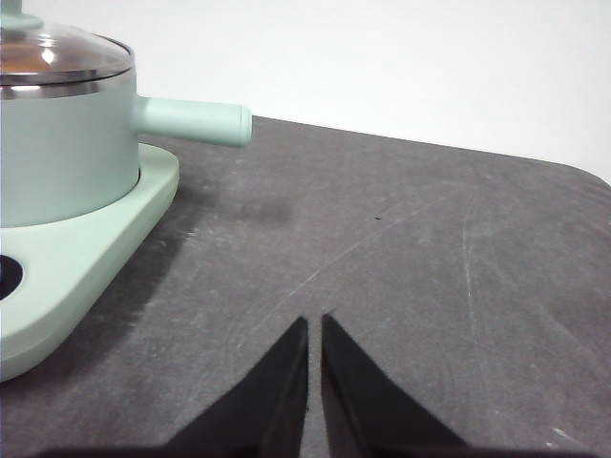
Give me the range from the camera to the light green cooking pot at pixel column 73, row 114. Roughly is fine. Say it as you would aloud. Twenty-six centimetres.
